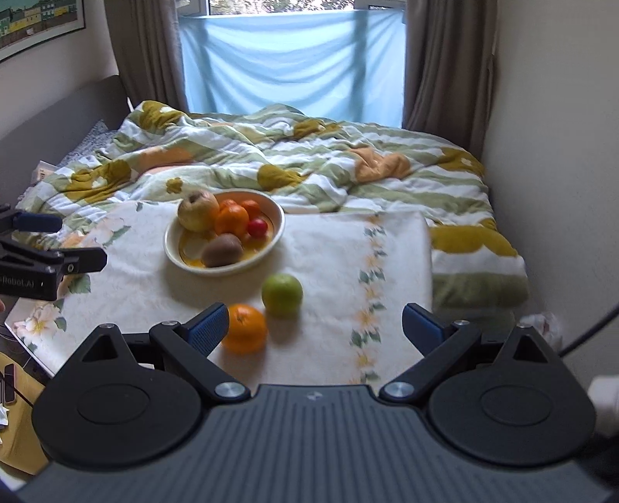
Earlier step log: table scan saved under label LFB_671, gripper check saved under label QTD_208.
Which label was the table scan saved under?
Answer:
LFB_671
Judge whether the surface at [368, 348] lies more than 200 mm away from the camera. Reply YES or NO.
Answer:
YES
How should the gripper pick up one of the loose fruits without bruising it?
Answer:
Gently, with a light grip
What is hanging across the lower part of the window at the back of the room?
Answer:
A light blue cloth
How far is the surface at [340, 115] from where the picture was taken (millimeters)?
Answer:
1529 mm, roughly.
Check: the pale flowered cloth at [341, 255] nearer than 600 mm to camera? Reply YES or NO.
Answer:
YES
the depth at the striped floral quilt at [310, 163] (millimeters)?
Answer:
Around 1009 mm.
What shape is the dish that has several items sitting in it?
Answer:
Round
